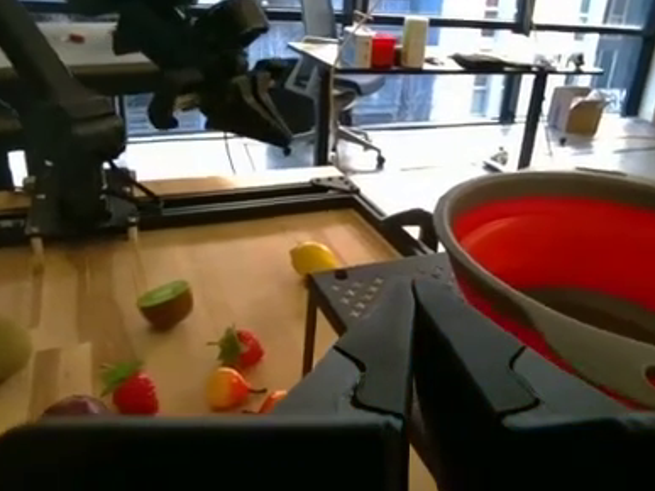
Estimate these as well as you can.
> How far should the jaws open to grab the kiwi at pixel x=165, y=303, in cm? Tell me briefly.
Probably around 4.7 cm.
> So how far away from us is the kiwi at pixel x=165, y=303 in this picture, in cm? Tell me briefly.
I'd say 51.0 cm.
